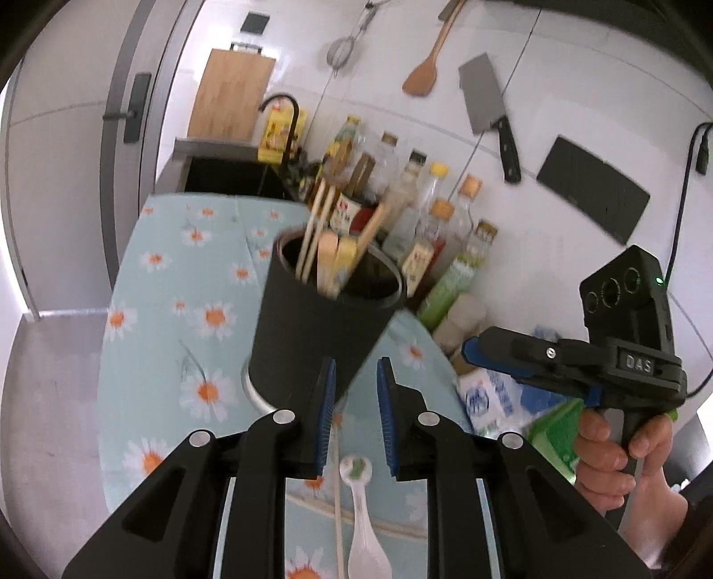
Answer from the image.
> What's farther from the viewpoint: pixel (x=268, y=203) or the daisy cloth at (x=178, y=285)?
pixel (x=268, y=203)
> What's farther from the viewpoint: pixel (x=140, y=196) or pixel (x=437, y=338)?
pixel (x=140, y=196)
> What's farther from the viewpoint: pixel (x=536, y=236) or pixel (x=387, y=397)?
pixel (x=536, y=236)
